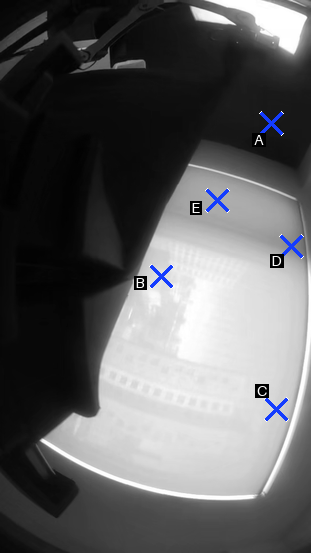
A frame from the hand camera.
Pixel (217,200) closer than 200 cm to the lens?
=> Yes.
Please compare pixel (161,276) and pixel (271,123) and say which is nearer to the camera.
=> Pixel (161,276).
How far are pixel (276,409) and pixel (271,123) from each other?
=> 201.5 cm.
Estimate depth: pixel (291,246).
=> 104.4 cm.
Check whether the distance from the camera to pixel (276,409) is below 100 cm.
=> Yes.
